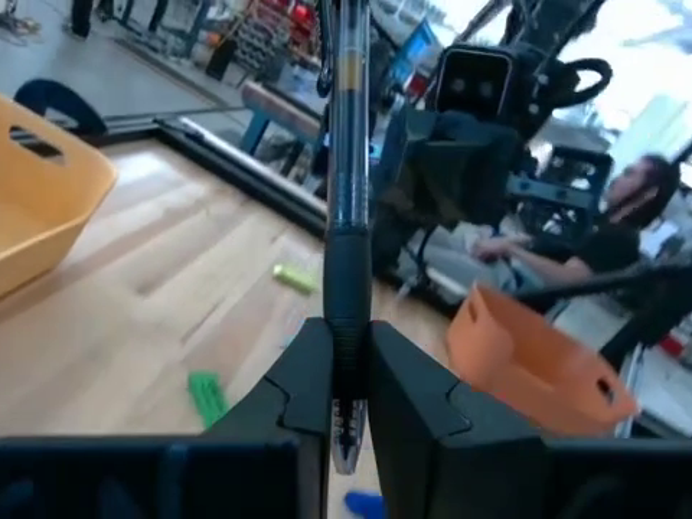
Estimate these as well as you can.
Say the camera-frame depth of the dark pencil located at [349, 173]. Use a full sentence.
The dark pencil located at [349, 173] has a depth from the camera of 103 millimetres.

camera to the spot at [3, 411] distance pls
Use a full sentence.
Relative to the camera, the spot at [3, 411] sits at a depth of 216 millimetres.

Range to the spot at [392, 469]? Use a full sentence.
The range from the camera to the spot at [392, 469] is 83 millimetres.

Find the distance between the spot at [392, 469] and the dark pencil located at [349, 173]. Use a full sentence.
From the spot at [392, 469] to the dark pencil located at [349, 173] it is 60 millimetres.

